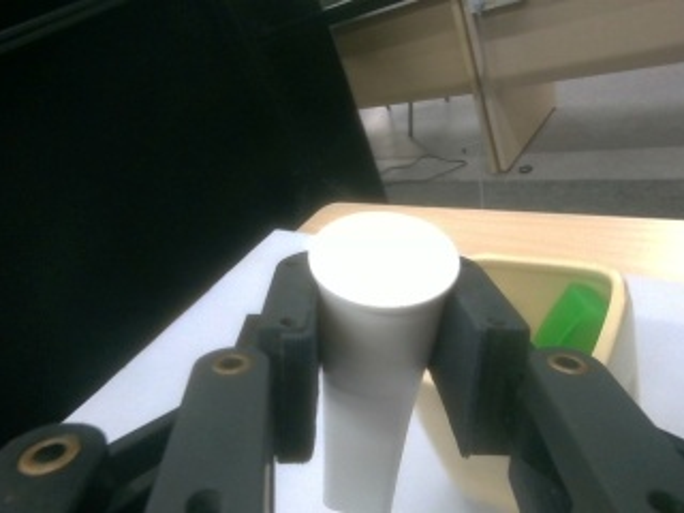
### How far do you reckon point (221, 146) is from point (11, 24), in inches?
21.0 inches

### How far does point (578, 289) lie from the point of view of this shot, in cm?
20.4 centimetres

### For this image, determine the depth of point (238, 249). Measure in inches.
54.1 inches

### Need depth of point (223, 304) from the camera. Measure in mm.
515 millimetres

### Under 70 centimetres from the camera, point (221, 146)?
Nope

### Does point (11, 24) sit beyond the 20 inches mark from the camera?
Yep

